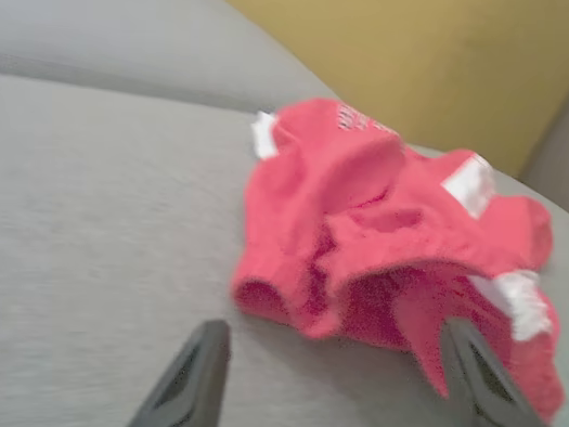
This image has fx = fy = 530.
Looking at this photo, what's the depth of the point at (474,180)?
A. 15.1 in
B. 9.6 in
C. 6.1 in

A

Of the point at (268,20) and the point at (321,352), which lies nearer to the camera?
A. the point at (321,352)
B. the point at (268,20)

A

Now determine: the point at (86,92) or the point at (70,322), which is farther from the camera?
A. the point at (86,92)
B. the point at (70,322)

A

What's the camera's distance to the point at (314,412)?
A. 3.7 in
B. 7.6 in

B

What's the camera depth reading for the point at (508,158)?
A. 35.9 in
B. 74.5 in
C. 154.6 in

A

